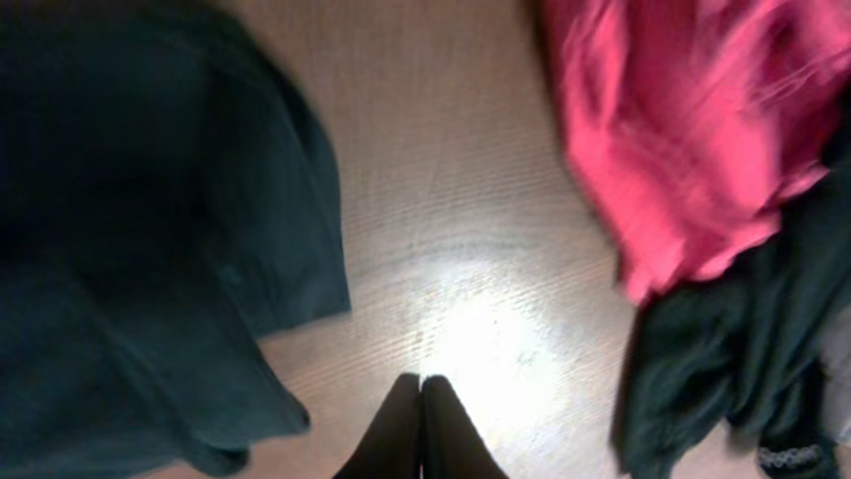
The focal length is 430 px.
Q: Suppose you drive the end effector forward by 9 cm. Would you still come up short of the black fabric seen at <725, 357>?
A: yes
Q: Still short of the black cloth seen at <178, 285> after the jaws advance 1.3 cm straight ahead?
A: yes
Q: Tell me which way, left or right, the TCP should go for the black cloth seen at <178, 285>.
A: left
Q: Do I correct left or right to get aligned with the black fabric seen at <725, 357>?
A: right
